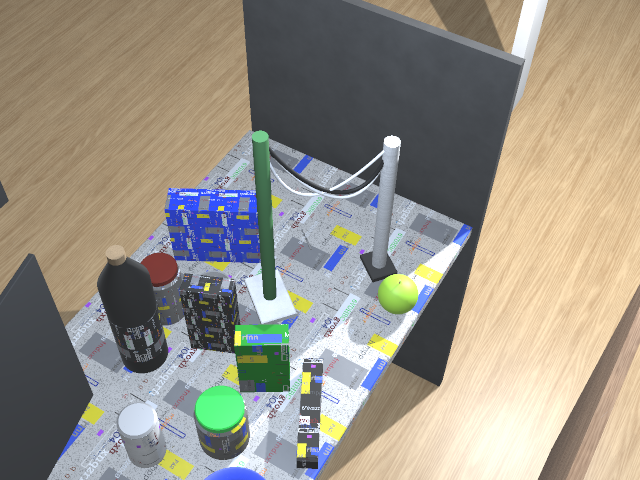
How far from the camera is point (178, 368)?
1546 mm

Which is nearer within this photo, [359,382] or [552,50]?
[359,382]

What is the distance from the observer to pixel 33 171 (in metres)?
2.852

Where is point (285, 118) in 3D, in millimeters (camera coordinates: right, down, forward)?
(-79, -278, 1889)

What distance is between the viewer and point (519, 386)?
7.713 feet

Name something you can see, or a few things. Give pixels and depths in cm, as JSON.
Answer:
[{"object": "can", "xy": [141, 434], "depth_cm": 133.1}, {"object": "box", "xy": [309, 414], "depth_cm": 144.1}]

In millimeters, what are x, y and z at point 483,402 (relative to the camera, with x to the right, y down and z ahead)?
(458, 456, 2318)

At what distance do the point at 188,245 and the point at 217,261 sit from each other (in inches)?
2.91

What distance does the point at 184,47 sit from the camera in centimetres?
328.3

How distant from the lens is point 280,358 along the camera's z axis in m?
1.425

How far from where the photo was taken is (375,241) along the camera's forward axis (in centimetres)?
162.2

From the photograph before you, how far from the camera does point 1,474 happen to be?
111.3cm

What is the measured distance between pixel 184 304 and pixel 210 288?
0.213ft

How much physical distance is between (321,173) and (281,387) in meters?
0.556

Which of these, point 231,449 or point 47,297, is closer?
point 47,297

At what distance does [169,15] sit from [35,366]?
2.543 m

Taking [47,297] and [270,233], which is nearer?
[47,297]

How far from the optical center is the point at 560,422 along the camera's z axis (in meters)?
2.282
